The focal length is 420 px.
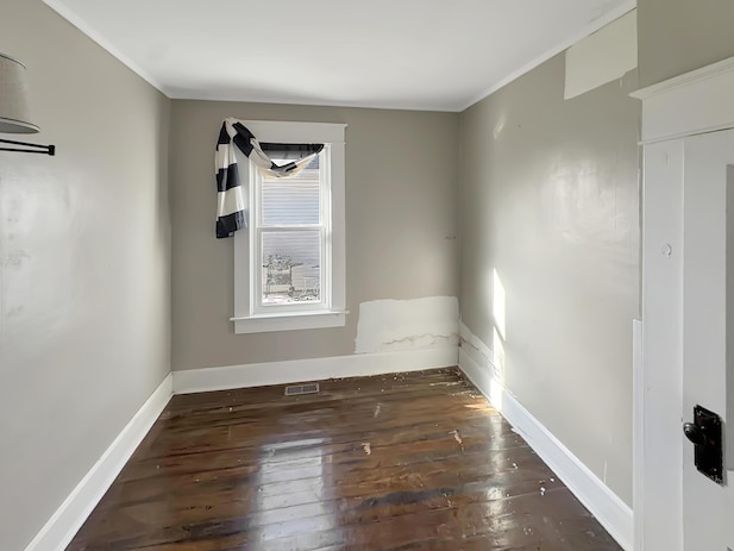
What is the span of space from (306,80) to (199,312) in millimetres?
1980

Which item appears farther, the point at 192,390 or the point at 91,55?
the point at 192,390

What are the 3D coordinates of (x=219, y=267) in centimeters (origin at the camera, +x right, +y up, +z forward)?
(-121, 7, 345)

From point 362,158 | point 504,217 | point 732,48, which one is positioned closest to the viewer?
point 732,48

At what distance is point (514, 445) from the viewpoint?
105 inches

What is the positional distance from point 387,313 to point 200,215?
1.78 metres

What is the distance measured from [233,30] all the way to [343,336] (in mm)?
2449

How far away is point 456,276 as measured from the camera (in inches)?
154

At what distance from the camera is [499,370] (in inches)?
126

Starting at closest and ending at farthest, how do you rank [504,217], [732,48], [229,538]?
1. [732,48]
2. [229,538]
3. [504,217]

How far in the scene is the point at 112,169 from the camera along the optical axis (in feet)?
7.64

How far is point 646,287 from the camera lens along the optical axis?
1.11 m

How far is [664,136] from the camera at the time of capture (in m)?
1.04

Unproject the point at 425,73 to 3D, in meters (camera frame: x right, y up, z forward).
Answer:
(0.39, 1.35, 2.83)

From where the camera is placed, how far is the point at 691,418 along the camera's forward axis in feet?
3.26

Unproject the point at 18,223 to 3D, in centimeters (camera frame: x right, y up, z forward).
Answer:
(-132, 20, 158)

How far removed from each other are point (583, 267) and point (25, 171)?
8.30 feet

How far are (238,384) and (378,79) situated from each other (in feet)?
8.66

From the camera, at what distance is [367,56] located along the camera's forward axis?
2527mm

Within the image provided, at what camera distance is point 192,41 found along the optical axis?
2.29 metres

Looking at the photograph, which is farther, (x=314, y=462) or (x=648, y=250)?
(x=314, y=462)

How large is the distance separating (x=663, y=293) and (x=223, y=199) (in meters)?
3.00
